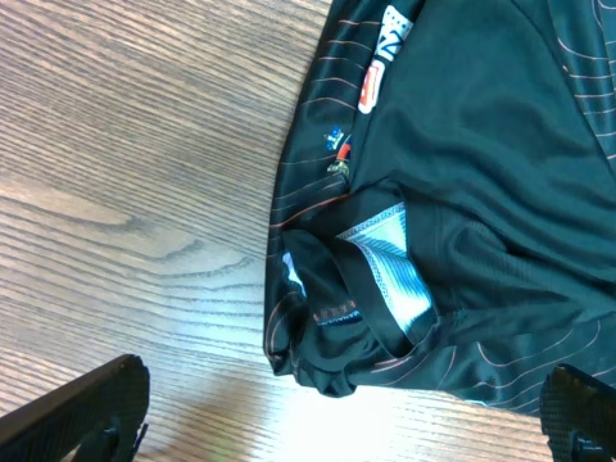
The nearer to the camera, of the spot at (17, 254) and the spot at (461, 258), is the spot at (461, 258).
Relative to the camera, the spot at (433, 343) sits at a depth of 24.7cm.
The spot at (158, 179) is at a depth of 24.4cm.
The distance of the spot at (144, 376) from the spot at (17, 254) is about 21.7cm.
Relative to the camera, the spot at (144, 376) sits at a depth of 10.1cm.
The estimated distance from the spot at (57, 98) to the spot at (461, 258) is 23.8cm.
The range from the camera to the spot at (478, 211) is 21.9cm.
